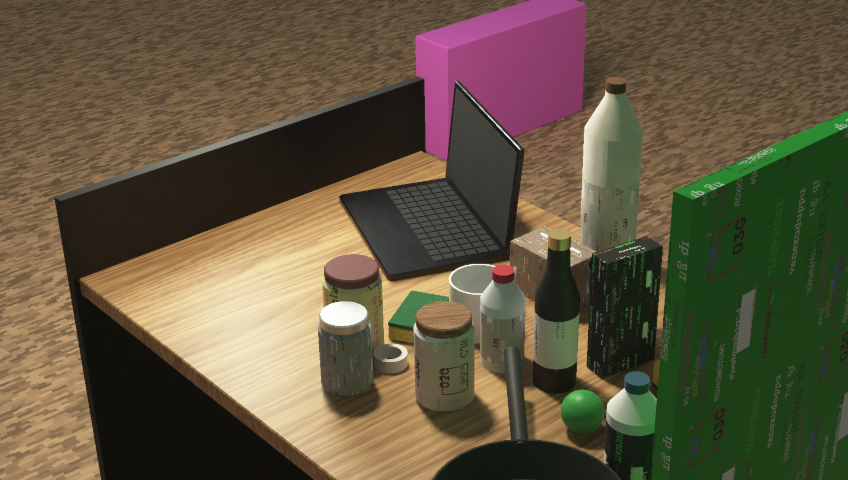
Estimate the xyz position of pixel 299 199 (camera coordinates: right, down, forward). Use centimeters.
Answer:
(-21.8, -7.1, 237.5)

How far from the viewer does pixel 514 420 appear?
1712 millimetres

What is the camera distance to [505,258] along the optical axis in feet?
7.11

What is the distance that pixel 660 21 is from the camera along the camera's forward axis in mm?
5130

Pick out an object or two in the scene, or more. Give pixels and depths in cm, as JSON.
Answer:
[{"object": "bottle", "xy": [556, 320], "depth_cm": 179.1}, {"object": "laptop", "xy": [449, 204], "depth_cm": 232.0}]

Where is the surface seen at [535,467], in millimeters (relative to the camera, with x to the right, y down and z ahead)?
(138, 282, 1681)

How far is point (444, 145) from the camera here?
4058 mm

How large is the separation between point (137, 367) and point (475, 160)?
2.188 ft

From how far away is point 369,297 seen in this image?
6.153 ft

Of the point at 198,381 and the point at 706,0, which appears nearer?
the point at 198,381

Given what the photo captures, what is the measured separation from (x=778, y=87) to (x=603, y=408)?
3036mm

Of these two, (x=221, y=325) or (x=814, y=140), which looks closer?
(x=814, y=140)

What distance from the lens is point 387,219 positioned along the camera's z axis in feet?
7.47

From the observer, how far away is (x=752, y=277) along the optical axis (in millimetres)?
1154

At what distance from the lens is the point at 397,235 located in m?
2.23

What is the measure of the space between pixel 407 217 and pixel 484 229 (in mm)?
135

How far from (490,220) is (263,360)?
1.603 feet

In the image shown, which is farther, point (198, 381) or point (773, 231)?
point (198, 381)
